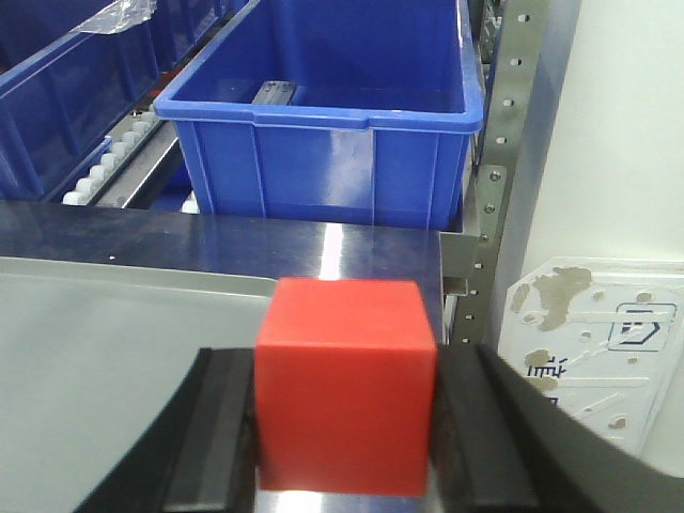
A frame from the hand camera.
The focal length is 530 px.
Between the blue bin at (367, 146) and the red block, the lens is nearest to the red block.
A gripper closing on the red block needs an opening of about 0.034 m.
